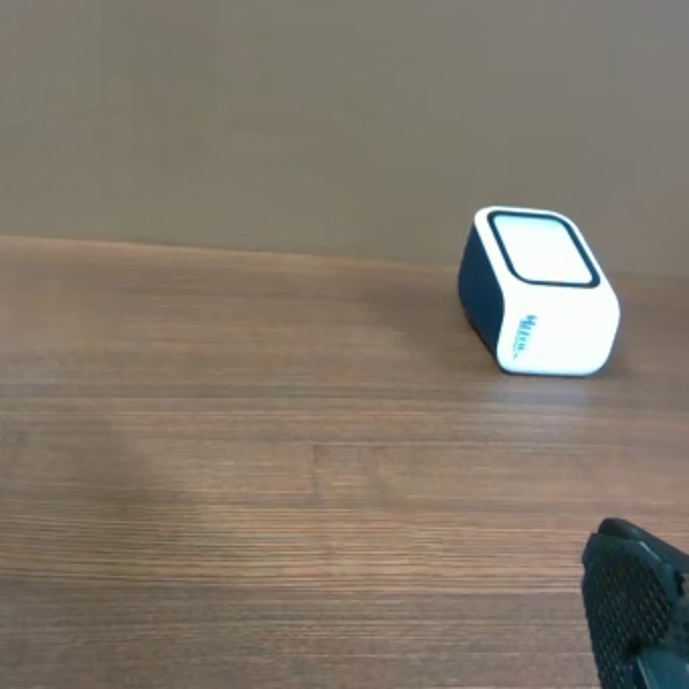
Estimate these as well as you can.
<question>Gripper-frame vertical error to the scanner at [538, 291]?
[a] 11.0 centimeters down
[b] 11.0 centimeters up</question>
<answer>[a]</answer>
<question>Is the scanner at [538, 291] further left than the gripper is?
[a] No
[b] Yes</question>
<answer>[a]</answer>
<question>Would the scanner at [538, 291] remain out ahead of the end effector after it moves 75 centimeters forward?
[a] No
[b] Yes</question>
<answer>[a]</answer>
